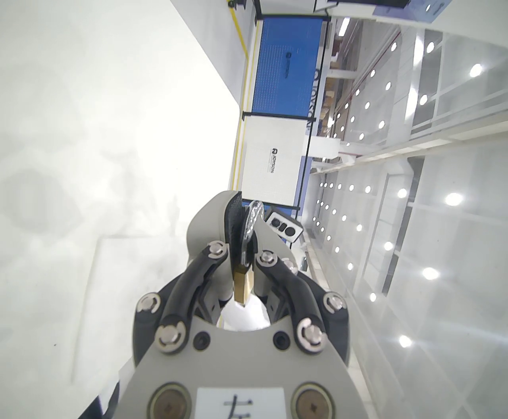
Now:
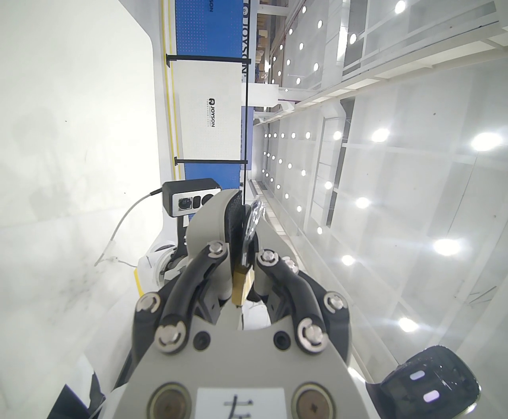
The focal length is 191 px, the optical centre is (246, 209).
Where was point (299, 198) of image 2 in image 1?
[352, 255]
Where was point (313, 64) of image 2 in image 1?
[379, 121]
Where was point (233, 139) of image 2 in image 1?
[289, 185]
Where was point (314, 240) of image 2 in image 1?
[365, 308]
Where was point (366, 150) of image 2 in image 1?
[436, 213]
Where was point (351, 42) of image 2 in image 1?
[421, 103]
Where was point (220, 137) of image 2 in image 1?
[277, 183]
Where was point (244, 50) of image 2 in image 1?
[310, 108]
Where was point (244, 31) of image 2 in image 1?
[313, 92]
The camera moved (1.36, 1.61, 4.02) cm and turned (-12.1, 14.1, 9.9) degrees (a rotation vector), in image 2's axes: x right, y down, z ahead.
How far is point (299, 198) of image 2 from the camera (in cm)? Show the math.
Same point in image 1: (352, 255)
Lens distortion: small
Without the rotation = (352, 255) rotated by (12.1, -14.1, -9.9) degrees = (298, 199)
Parallax in x = 298 - 299 = -1 px, too small to triangulate
Depth ≈ 593.1 cm
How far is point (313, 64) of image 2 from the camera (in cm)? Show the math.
Same point in image 1: (379, 121)
Lens distortion: too large to triangulate
Depth ≈ 445.2 cm
